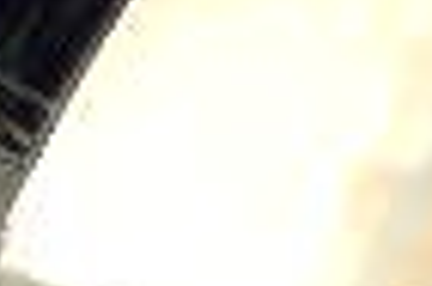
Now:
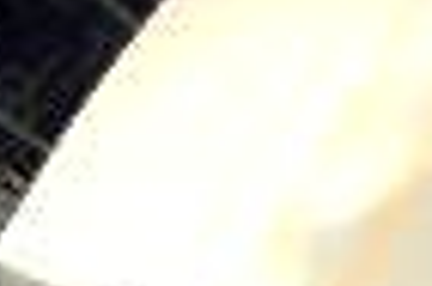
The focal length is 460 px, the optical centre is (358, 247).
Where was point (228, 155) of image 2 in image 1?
[271, 84]
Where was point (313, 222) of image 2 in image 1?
[349, 124]
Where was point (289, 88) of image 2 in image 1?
[316, 30]
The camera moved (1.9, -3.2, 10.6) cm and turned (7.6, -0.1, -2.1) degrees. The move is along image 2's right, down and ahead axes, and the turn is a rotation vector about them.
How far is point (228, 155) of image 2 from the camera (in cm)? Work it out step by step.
In image 1: (271, 84)
Lens distortion: too large to triangulate
Depth: about 32.6 cm
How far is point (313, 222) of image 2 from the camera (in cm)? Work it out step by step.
In image 1: (349, 124)
Lens distortion: small
With the camera's turn undone = (349, 124) rotated by (-7.6, 0.1, 2.1) degrees = (353, 187)
Shift in x = 353 - 313 = 40 px
Pixels from centre = 353 - 358 = -5 px
Depth = (focal length * move right - pixels from centre * move ahead) / shift = (460 * 1.9 - (-5) * 10.6) / 40 = (874 - (-53)) / 40 = 927 / 40 = 23.2 cm
